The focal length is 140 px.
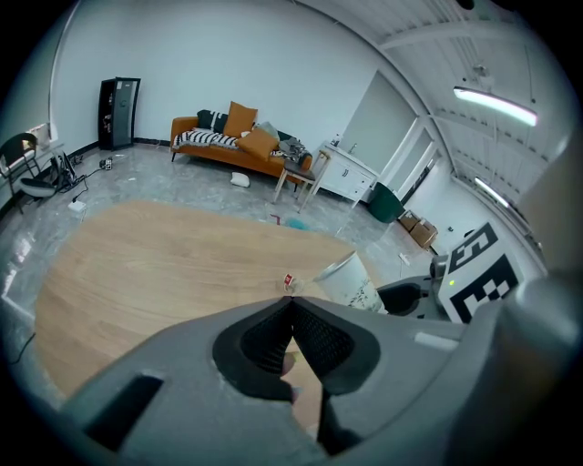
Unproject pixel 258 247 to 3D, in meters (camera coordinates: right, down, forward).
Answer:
(-0.087, 0.049, 0.354)

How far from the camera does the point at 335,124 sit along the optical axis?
1847 millimetres

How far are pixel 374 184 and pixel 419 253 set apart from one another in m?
1.944

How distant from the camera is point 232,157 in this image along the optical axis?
1371mm

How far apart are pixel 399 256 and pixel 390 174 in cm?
198.4

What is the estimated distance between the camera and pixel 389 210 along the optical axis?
252.6cm

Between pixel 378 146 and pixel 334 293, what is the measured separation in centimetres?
324.0

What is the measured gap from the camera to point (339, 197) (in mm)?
2630

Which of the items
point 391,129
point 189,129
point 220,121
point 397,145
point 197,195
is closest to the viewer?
point 197,195

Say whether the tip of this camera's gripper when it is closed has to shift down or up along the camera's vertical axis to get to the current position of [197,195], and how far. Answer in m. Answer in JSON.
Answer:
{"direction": "up", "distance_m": 0.343}

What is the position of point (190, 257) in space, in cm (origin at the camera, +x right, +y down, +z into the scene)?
(-21.5, 6.1, 25.3)

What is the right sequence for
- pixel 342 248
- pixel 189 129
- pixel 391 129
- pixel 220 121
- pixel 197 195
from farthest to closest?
pixel 391 129, pixel 220 121, pixel 189 129, pixel 197 195, pixel 342 248

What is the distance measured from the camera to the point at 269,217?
1.227 metres

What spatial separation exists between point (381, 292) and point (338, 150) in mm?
1998

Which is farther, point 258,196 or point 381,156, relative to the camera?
point 381,156

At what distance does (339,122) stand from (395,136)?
1.483m

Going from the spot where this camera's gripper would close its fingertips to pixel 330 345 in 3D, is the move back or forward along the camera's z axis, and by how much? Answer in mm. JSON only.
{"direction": "back", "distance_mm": 40}

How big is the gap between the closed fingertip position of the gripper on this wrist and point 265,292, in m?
0.190

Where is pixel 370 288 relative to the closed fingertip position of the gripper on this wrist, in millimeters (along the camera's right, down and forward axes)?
(92, 24, 44)

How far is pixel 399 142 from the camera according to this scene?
2274 mm

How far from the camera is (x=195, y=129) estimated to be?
126.4 centimetres

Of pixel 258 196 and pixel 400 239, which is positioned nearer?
pixel 258 196

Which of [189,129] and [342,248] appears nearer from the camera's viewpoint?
[342,248]

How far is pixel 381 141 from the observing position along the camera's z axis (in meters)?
2.213

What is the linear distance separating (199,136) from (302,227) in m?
1.510

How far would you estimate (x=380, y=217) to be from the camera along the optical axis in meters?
2.703

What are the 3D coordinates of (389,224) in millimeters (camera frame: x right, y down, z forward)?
(2377, -99, 2940)
